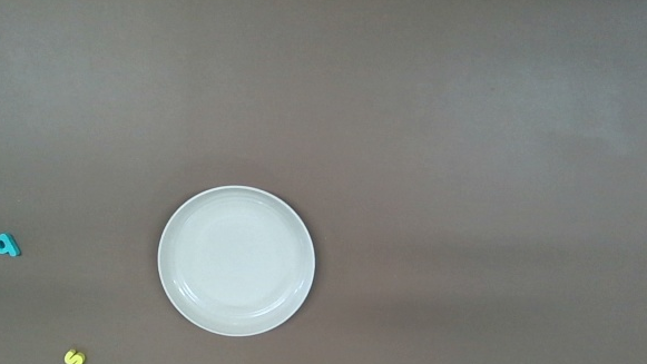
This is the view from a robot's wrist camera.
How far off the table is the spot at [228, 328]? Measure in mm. Roughly 17 millimeters.
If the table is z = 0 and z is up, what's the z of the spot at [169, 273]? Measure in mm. Roughly 17 millimeters.
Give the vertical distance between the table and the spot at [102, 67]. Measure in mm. Roughly 0 millimeters.
